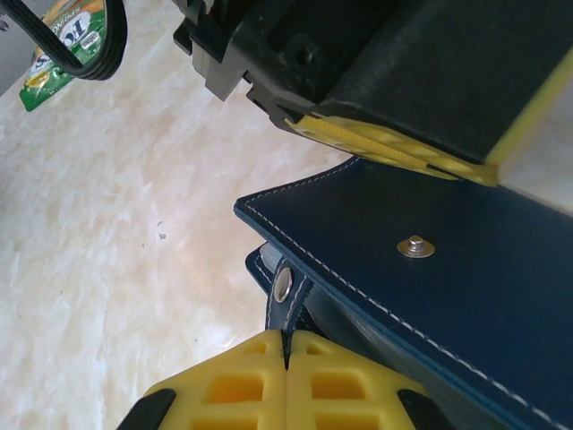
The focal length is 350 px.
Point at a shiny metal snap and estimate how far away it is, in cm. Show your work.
Location: (283, 282)
Endpoints: (278, 302), (288, 267)
Span in the image = sqrt((288 - 278)^2 + (302 - 267)^2) = 36 px
True span: about 1.0 cm
Depth = focal length * true span / span in the image = 350 * 1.0 / 36 = 9.7 cm
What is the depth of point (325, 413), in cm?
5.7
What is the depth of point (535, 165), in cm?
11.8
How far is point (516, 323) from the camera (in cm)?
6.8
